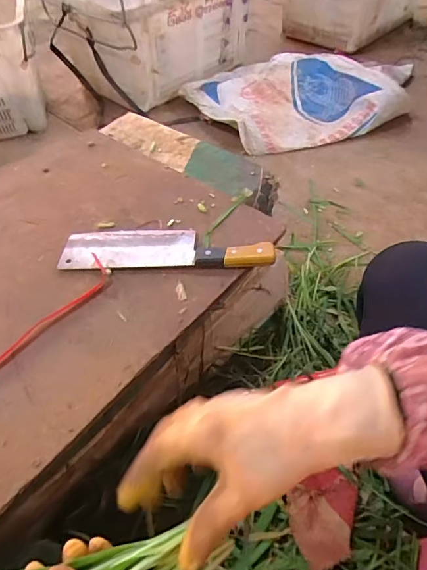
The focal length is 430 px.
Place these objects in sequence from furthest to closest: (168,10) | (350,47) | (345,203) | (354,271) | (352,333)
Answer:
(350,47), (168,10), (345,203), (354,271), (352,333)

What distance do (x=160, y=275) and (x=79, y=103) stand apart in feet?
4.211

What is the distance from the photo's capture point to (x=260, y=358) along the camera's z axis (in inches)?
31.83

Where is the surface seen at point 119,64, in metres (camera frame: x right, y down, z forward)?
(-0.302, -0.711, 1.370)

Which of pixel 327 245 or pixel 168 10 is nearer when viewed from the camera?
pixel 327 245

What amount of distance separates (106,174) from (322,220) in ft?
2.141

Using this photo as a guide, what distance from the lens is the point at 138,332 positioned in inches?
19.13

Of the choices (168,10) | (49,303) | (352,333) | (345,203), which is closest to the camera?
(49,303)

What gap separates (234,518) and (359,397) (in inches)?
4.44

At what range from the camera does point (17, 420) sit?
432mm

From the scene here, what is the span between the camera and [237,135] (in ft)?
4.497

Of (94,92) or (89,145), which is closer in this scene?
(89,145)

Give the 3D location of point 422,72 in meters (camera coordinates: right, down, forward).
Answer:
(0.779, -0.790, 1.573)

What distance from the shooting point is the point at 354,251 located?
3.499 feet

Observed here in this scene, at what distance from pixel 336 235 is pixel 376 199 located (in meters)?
0.202

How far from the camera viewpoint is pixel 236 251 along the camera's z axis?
0.532 m

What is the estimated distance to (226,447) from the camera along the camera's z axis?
290mm

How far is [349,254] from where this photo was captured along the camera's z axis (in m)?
1.061

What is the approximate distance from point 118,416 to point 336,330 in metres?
0.494

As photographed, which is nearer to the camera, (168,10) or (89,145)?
(89,145)

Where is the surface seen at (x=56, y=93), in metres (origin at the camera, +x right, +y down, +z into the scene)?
(-0.663, -0.811, 1.814)

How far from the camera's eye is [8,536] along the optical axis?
0.500 m

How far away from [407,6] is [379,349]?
204.3cm
